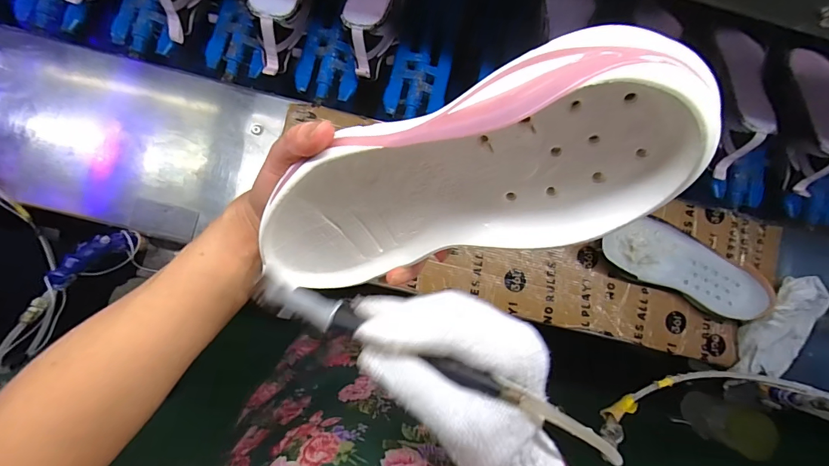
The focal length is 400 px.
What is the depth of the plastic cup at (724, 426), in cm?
68.6
